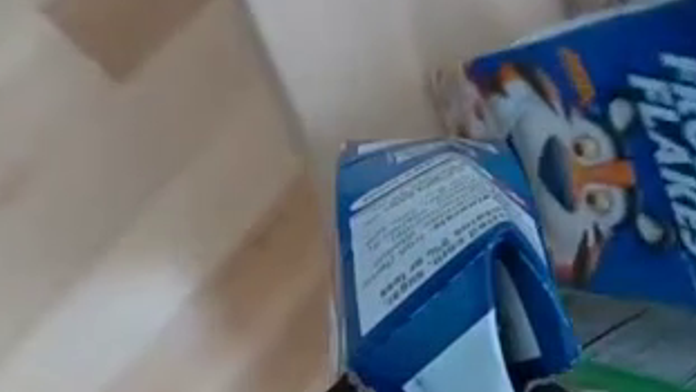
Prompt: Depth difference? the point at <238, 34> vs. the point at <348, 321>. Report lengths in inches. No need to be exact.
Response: It's 11 in deeper.

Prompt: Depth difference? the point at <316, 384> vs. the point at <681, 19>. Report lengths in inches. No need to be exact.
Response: It's 9 in deeper.

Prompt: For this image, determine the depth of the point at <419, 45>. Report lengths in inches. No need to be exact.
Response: Roughly 9 in from the viewpoint.

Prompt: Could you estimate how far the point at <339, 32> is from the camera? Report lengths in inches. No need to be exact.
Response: About 9 in from the camera.

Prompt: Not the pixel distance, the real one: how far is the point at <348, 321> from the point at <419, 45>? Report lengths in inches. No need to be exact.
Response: I'd say 6 in.

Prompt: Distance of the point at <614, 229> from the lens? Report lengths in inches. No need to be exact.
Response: Roughly 7 in.

